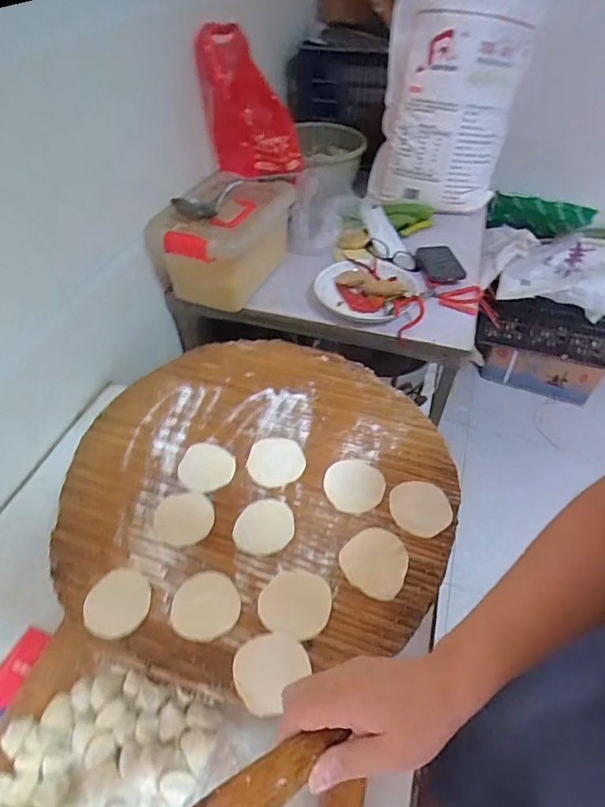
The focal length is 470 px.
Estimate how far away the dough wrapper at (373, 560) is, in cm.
48.7
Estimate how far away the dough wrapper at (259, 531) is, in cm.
51.3
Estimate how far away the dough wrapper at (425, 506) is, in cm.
52.8
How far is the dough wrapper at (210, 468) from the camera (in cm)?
56.5
